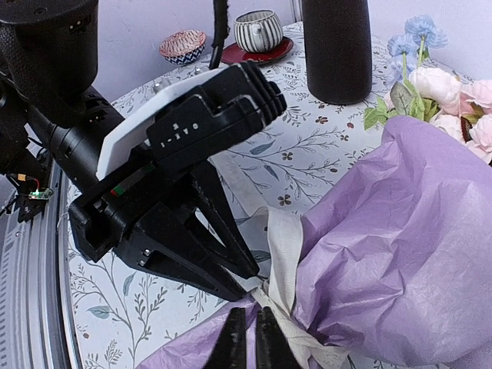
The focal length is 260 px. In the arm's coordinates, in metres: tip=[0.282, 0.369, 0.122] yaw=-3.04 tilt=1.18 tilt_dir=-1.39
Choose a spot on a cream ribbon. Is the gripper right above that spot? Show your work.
Cream ribbon: at (277, 294)
Spot straight below the gripper: (280, 344)
Error right in the picture: about 0.006 m
Error up in the picture: about 0.023 m
Picture right, in the arm's axes = (cos(yaw), sin(yaw)) = (cos(-3.04), sin(-3.04)) = (-0.995, -0.101)
Picture up, in the arm's axes = (-sin(yaw), cos(yaw)) = (0.101, -0.995)
Move = error right * picture right + error up * picture up = 0.006 * (-0.995, -0.101) + 0.023 * (0.101, -0.995) = (-0.004, -0.023) m
New position = tip + move = (0.282, 0.369) + (-0.004, -0.023) = (0.278, 0.346) m
Length of the move = sqrt((-0.004)^2 + (-0.023)^2) = 0.023 m
Lined up (within 0.02 m)? 0.023 >= 0.02, so no
